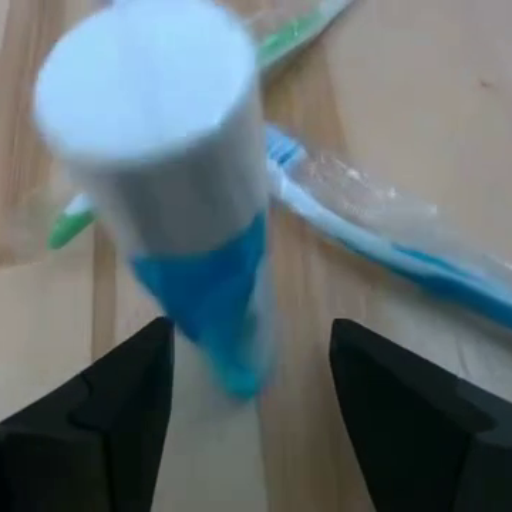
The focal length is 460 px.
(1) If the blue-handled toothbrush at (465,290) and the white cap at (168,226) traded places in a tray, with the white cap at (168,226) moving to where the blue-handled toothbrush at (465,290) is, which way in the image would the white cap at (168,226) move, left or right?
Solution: right
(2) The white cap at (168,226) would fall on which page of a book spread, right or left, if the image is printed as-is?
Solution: left
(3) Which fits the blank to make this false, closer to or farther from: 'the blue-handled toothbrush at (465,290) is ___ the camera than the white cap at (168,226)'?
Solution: closer to
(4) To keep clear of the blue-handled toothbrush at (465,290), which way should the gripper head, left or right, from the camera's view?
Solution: left
